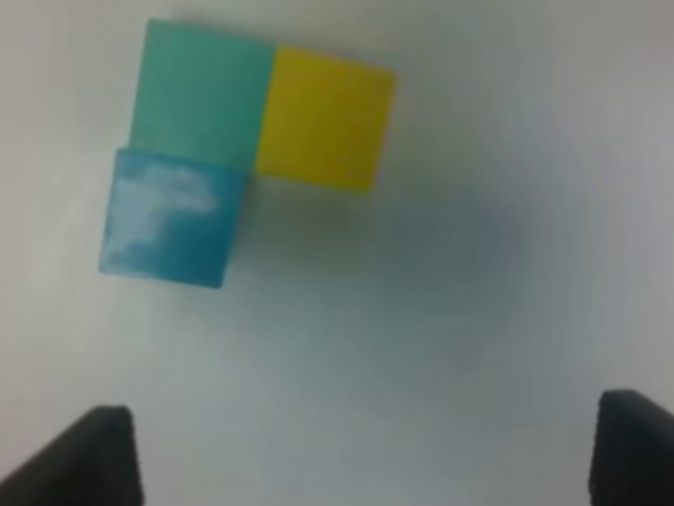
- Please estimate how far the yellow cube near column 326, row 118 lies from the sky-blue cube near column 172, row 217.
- About 62 millimeters.
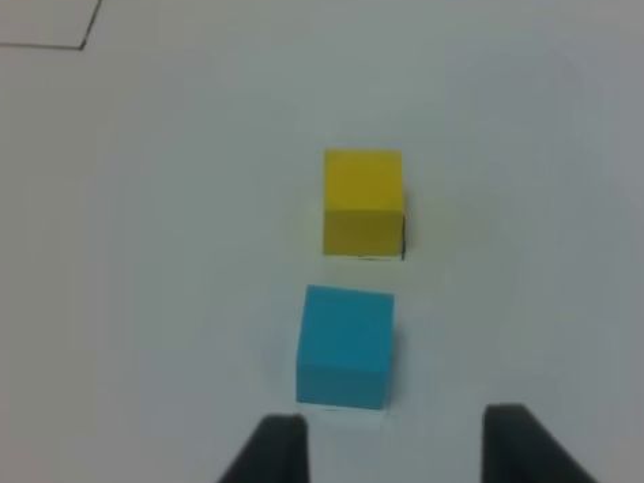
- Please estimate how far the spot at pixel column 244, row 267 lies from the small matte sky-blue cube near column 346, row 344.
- About 89 millimeters.
